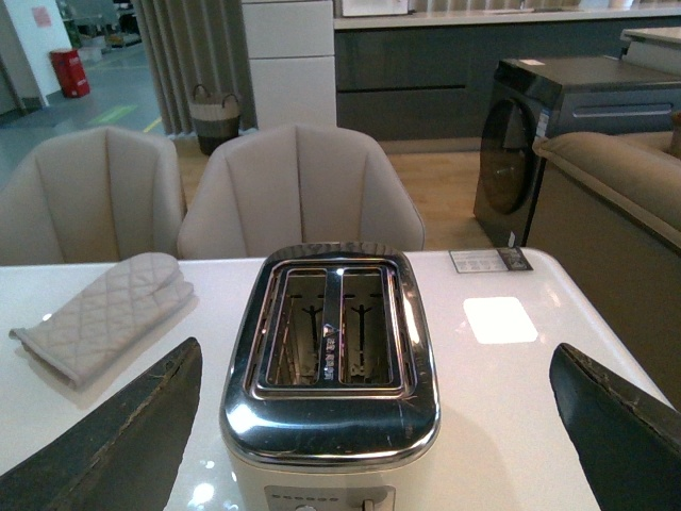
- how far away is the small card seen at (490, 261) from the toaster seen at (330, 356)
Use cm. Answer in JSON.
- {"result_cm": 53.0}
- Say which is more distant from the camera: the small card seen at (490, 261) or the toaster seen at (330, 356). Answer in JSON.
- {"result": "small card"}
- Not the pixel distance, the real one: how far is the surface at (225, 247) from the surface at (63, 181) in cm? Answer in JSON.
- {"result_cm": 40.8}
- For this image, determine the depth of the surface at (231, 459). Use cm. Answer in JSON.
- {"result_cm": 27.5}
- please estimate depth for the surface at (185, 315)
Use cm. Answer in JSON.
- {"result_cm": 65.6}
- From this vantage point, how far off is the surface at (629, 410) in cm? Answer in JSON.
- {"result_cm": 7.6}
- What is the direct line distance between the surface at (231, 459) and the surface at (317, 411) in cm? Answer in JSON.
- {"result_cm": 6.4}
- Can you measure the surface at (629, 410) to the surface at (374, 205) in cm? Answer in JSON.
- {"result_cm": 84.0}
